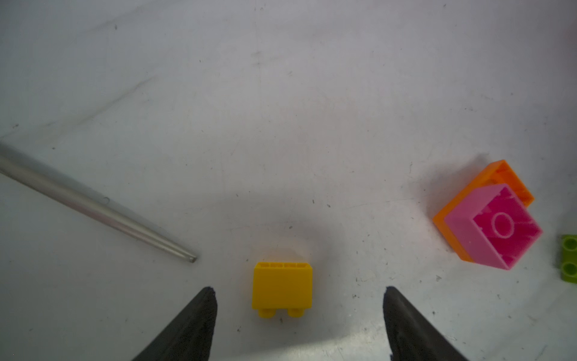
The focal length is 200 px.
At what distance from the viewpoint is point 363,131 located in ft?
0.456

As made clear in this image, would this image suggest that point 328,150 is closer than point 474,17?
Yes

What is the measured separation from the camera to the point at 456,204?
0.421ft

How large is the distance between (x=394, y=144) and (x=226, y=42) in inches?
5.18

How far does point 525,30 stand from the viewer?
0.569ft

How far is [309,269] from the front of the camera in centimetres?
10.7

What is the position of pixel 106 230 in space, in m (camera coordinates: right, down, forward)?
(-0.105, 0.025, 0.111)

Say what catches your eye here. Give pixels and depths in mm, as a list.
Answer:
- yellow brick (282,287): 104 mm

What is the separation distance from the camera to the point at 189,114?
0.126 m

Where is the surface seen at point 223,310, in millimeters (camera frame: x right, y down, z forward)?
(-42, 67, 112)

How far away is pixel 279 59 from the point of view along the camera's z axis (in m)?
0.140

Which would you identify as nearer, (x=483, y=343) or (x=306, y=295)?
(x=306, y=295)

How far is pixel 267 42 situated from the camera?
0.141 metres

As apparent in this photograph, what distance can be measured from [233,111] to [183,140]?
1.37 inches

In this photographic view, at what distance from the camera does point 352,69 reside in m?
0.146

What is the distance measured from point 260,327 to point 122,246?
87mm

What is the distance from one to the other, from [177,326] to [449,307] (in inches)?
5.94

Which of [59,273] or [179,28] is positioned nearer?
[59,273]
